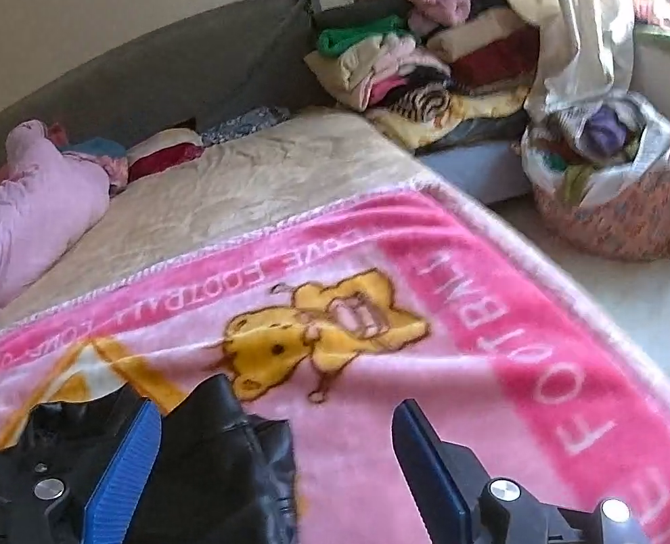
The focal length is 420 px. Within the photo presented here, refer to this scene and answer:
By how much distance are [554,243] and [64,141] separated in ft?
6.67

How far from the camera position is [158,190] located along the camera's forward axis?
1.25 meters

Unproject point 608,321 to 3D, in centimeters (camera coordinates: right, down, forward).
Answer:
(26.8, 4.1, 33.9)

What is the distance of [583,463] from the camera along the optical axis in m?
0.23

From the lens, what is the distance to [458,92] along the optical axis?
1366 millimetres

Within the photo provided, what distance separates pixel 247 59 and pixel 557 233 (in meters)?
1.46

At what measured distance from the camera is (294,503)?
252 millimetres

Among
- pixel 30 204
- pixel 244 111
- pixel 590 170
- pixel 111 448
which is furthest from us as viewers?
pixel 244 111

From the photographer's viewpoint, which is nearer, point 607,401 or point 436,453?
point 436,453

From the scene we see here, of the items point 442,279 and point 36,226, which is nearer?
point 442,279

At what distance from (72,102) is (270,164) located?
50.98 inches

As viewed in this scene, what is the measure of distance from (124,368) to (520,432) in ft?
1.35

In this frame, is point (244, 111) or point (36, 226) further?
point (244, 111)

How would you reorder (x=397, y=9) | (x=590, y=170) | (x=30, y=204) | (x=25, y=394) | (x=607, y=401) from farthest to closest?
(x=397, y=9)
(x=590, y=170)
(x=30, y=204)
(x=25, y=394)
(x=607, y=401)

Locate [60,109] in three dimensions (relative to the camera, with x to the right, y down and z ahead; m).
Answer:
(-1.302, -0.836, 1.598)

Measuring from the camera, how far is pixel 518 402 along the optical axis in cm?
28.2

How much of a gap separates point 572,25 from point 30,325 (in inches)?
70.38

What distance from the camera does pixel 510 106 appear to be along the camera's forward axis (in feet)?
4.45

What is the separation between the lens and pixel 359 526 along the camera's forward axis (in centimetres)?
23.4

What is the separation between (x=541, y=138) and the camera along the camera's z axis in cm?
123.0

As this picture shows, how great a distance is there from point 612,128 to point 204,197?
122.3 cm

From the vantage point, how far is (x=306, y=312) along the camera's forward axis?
0.46 m

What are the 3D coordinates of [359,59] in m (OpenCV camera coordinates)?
(0.110, -0.765, 1.366)
